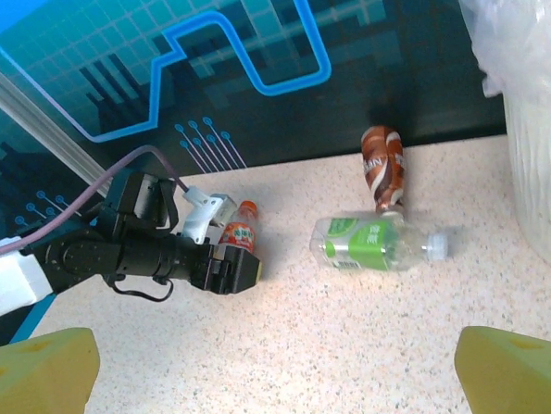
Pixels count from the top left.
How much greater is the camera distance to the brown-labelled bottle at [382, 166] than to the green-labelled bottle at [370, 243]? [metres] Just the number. 0.072
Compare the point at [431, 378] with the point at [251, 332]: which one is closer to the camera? point at [431, 378]
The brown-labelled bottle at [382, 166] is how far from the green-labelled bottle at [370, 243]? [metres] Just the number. 0.127
